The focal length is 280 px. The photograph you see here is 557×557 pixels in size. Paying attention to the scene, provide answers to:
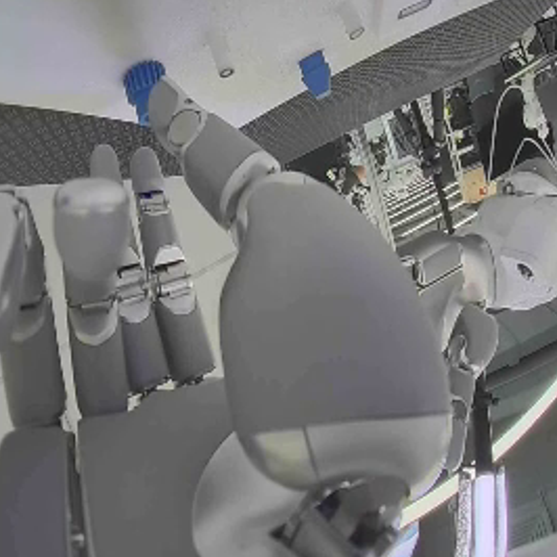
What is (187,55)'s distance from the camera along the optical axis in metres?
0.120

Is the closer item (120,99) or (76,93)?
(76,93)

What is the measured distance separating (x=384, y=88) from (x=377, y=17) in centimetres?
25.2

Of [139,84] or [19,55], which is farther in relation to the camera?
[139,84]

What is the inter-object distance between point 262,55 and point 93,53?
0.105 m

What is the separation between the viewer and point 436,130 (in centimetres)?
64.5

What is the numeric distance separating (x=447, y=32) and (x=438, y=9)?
0.101m

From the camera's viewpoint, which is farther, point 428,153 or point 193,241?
point 193,241

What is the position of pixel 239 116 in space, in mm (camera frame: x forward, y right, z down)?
(240, -33, -119)

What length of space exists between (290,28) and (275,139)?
0.875 ft

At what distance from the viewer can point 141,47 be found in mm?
97

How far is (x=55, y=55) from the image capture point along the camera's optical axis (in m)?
0.072

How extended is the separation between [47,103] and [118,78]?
3.9cm

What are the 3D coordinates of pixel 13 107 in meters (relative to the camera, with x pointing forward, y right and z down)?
(0.085, -0.127, -0.062)

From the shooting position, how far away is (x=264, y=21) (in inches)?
4.78

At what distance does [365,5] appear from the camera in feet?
0.437

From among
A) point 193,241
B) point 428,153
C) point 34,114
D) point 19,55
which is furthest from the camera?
point 193,241

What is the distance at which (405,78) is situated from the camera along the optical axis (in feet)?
1.163

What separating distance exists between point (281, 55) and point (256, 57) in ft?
0.068

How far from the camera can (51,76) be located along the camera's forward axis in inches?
3.17

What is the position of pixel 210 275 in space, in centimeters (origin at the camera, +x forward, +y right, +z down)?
(130.6, -31.7, -0.8)

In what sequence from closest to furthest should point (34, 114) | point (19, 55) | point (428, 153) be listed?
point (19, 55)
point (34, 114)
point (428, 153)

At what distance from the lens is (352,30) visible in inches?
5.23
